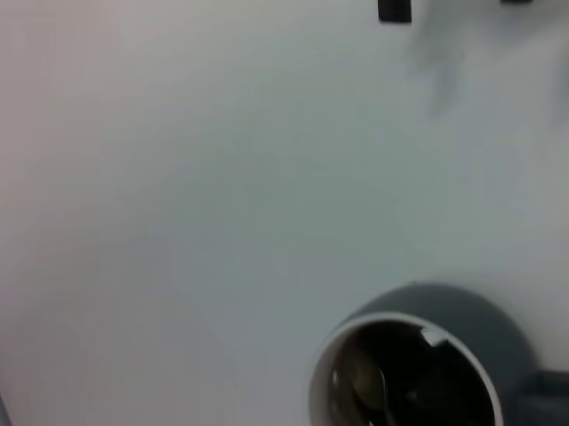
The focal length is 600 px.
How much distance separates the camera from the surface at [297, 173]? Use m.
0.333 metres.
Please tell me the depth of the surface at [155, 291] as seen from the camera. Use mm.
399 millimetres.
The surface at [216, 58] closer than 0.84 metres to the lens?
Yes.
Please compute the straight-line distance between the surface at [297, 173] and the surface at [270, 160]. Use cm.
2.0 centimetres.
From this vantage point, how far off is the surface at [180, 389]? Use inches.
15.3 inches.
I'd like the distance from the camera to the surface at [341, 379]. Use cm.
28.0 centimetres.
